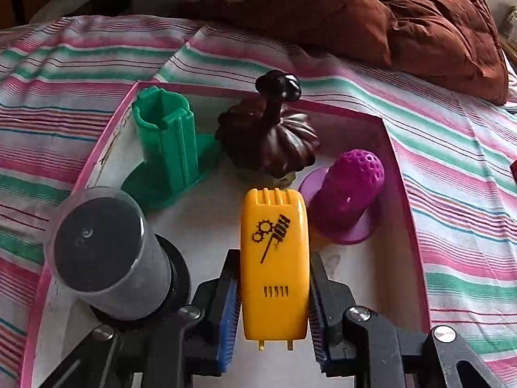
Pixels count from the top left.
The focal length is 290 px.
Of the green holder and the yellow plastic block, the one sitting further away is the green holder.
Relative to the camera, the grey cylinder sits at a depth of 8cm.
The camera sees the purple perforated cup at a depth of 15cm.
